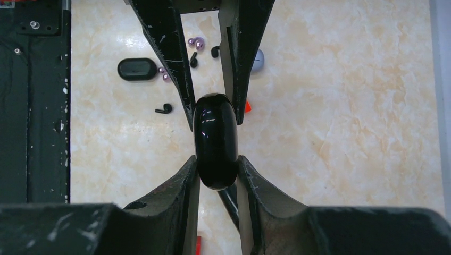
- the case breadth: 0.022m
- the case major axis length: 0.051m
